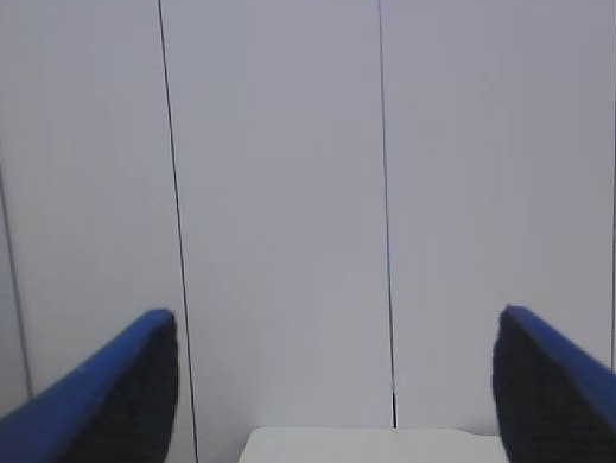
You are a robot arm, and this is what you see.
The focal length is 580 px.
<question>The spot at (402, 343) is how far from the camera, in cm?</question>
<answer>Around 112.4 cm</answer>
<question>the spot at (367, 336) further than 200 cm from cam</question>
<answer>No</answer>
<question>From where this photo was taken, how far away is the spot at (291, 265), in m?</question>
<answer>Around 1.117 m</answer>
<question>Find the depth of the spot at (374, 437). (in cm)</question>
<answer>Around 114.1 cm</answer>
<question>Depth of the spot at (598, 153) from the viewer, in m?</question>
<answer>Around 1.002 m</answer>
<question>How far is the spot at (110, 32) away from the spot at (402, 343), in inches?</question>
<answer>Around 31.1 in</answer>
